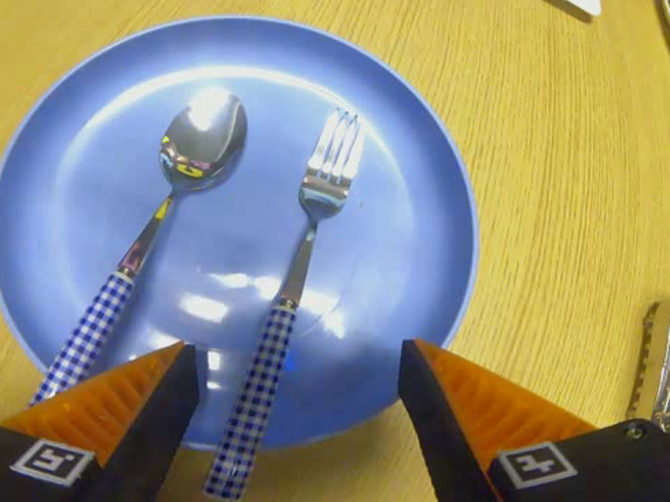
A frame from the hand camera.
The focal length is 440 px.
(1) Tell me how far it is between the blue plate near (383,244) and pixel (225,6). Answer in cm.
Solution: About 18.2 centimeters.
(2) Compute the depth of the blue plate near (383,244) in camera coordinates. Answer in cm.
Solution: About 18.6 centimeters.
(3) How far back from the lens is the fork near (301,272)? Answer in cm.
Solution: About 17.4 centimeters.
(4) What's the z-distance of the spoon near (205,143) from the camera? Answer in cm.
Solution: About 17.2 centimeters.
